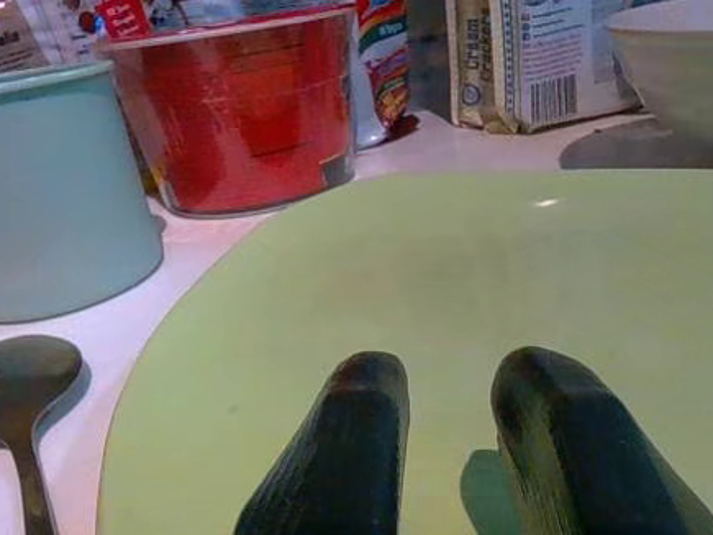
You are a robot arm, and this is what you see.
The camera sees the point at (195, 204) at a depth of 14 inches.
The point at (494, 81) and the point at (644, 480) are 15 inches apart.
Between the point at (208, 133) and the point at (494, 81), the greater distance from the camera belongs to the point at (494, 81).
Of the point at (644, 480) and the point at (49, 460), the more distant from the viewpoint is the point at (49, 460).
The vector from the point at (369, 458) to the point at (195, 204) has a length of 12 inches.
